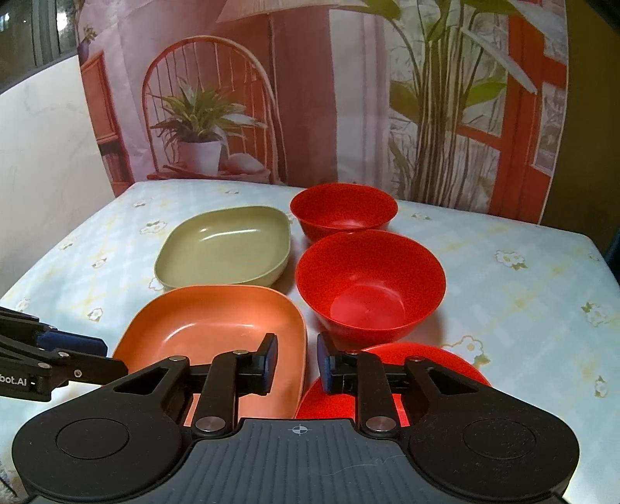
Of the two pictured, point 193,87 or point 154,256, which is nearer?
point 154,256

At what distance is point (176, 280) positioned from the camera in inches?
11.84

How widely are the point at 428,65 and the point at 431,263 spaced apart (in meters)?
0.331

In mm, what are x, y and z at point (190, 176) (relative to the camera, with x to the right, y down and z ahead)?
(-275, -245, 685)

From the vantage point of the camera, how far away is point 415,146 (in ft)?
1.377

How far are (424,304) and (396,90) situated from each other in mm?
359

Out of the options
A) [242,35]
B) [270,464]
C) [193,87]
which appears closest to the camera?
[270,464]

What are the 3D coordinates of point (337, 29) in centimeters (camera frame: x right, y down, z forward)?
(6.6, -38.9, 34.2)

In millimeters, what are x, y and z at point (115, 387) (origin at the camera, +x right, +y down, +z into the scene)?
(-49, 31, 62)

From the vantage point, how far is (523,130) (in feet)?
1.007

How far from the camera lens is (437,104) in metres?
0.358

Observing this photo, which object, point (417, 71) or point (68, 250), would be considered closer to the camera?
point (417, 71)

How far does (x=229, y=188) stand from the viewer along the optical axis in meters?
0.504

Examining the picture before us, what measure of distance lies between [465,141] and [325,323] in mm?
388

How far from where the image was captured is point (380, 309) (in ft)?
0.814

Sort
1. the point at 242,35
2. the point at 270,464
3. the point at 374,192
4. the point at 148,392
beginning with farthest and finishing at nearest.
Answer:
the point at 242,35, the point at 374,192, the point at 148,392, the point at 270,464

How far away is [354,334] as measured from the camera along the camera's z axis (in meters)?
0.187

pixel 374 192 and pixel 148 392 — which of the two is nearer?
pixel 148 392

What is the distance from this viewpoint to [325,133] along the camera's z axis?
48.5cm

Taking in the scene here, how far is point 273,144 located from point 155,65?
377 mm

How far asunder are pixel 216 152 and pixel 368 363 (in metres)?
0.630

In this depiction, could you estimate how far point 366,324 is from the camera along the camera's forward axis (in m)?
0.239

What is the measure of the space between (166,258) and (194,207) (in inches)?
6.84
